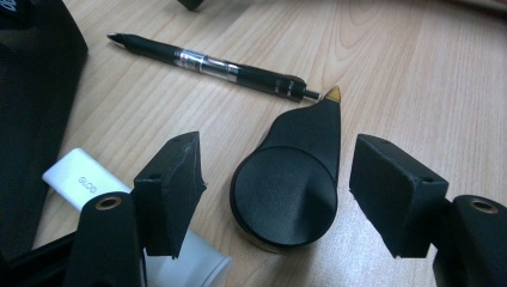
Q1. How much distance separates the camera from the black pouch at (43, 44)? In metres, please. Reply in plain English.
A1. Relative to the camera, the black pouch at (43, 44) sits at a depth of 0.118 m.

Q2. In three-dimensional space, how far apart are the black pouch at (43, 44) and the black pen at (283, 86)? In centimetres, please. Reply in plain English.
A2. distance from the black pouch at (43, 44) to the black pen at (283, 86) is roughly 12.2 cm

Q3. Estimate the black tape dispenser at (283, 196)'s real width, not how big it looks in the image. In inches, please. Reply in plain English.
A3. Side to side, the width of the black tape dispenser at (283, 196) is about 1.9 in.

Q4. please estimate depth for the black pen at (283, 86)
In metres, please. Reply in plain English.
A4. Along the camera's viewing axis, the black pen at (283, 86) is 0.159 m out.

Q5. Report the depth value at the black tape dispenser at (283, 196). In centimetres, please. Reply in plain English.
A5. The distance from the camera to the black tape dispenser at (283, 196) is 11.6 cm.

